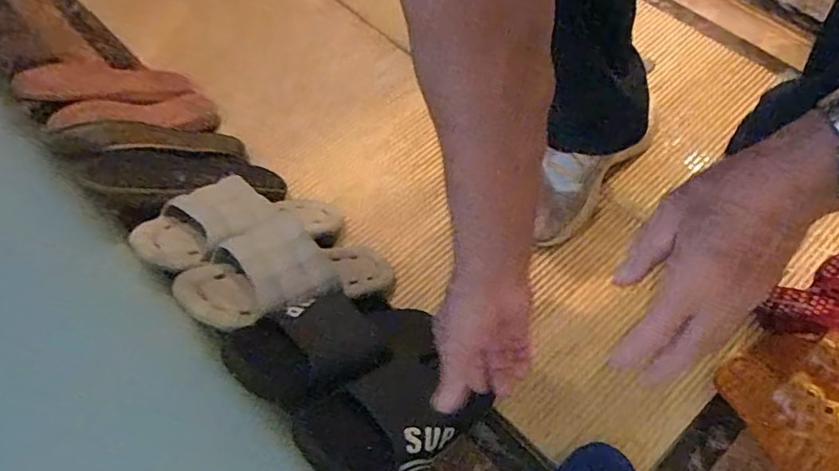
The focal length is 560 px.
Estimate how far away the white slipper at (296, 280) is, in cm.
65.3
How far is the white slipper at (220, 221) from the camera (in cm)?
69.5
